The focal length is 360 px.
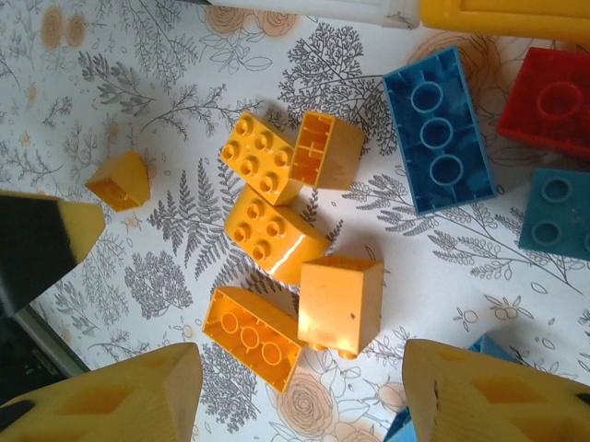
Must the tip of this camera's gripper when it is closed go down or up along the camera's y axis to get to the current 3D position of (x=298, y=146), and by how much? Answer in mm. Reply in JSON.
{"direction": "up", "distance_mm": 68}

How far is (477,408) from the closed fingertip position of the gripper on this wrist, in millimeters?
45

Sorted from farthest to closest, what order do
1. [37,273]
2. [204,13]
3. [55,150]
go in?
[55,150]
[204,13]
[37,273]

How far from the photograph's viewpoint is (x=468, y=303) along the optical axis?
165 mm

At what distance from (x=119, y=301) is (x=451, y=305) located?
0.841 ft

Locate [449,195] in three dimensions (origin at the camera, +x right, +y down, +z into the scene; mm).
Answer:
(64, -11, 151)

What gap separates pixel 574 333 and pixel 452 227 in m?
0.064

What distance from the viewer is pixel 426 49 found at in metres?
0.170

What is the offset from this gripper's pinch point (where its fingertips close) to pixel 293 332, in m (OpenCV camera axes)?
(-0.003, 0.025, 0.101)

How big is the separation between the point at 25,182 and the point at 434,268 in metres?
0.404

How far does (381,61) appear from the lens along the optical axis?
0.181m

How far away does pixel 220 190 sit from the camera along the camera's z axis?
0.237 meters

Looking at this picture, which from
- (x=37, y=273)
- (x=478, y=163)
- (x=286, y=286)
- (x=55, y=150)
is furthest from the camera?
(x=55, y=150)

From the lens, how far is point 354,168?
0.601ft

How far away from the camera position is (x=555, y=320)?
0.489 ft

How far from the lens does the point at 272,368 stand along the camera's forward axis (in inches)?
7.76

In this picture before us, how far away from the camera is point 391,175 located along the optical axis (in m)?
0.181

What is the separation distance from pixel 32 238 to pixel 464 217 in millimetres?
204

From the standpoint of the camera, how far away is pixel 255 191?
7.93 inches

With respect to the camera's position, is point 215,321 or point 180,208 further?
point 180,208

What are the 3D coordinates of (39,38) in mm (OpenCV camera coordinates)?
(-250, -176, 344)

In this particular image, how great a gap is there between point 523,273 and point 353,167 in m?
0.090

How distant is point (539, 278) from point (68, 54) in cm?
39.2

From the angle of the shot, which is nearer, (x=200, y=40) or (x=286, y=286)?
(x=286, y=286)

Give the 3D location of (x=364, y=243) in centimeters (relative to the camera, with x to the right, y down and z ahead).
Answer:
(3.5, 1.2, 18.9)

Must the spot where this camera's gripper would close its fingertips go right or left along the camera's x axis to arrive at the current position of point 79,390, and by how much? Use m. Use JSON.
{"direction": "left", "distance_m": 0.043}
